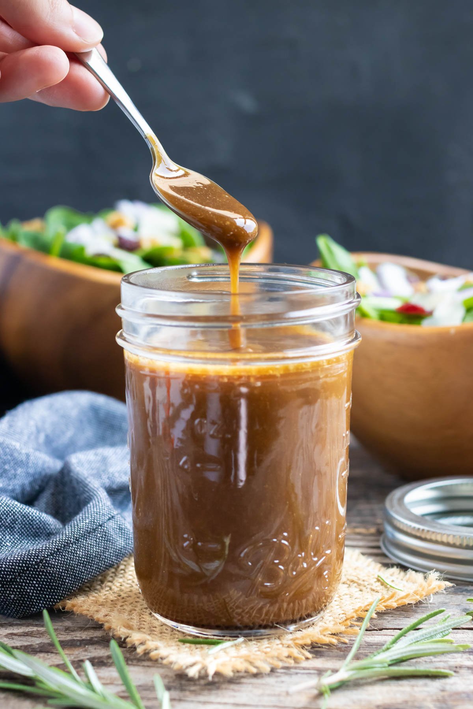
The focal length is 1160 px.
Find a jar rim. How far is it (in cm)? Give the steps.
Location: (239, 310)
Opposite edges: (116, 308), (356, 306)
Apparent size = sqrt((356 - 116)^2 + (308 - 306)^2) = 240 px
Physical size: about 8.1 cm
Depth = focal length * physical size / apparent size = 1160 * 8.1 / 240 = 39.1 cm
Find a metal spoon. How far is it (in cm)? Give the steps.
Location: (180, 179)
Opposite edges: (80, 53), (242, 251)
Apparent size = sqrt((242 - 80)^2 + (251 - 53)^2) = 256 px
Physical size: about 9.2 cm
Depth = focal length * physical size / apparent size = 1160 * 9.2 / 256 = 41.7 cm
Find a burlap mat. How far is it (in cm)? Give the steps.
Location: (247, 654)
Opposite edges: (63, 609), (449, 583)
Apparent size = sqrt((449 - 63)^2 + (609 - 583)^2) = 387 px
Physical size: about 13.5 cm
Depth = focal length * physical size / apparent size = 1160 * 13.5 / 387 = 40.5 cm
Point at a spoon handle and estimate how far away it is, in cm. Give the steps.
Location: (115, 90)
Opposite edges: (86, 52), (163, 151)
Apparent size = sqrt((163 - 86)^2 + (151 - 52)^2) = 125 px
Physical size: about 5.0 cm
Depth = focal length * physical size / apparent size = 1160 * 5.0 / 125 = 46.4 cm
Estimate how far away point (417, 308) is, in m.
0.55
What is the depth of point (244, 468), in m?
0.38
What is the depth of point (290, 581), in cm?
39.2
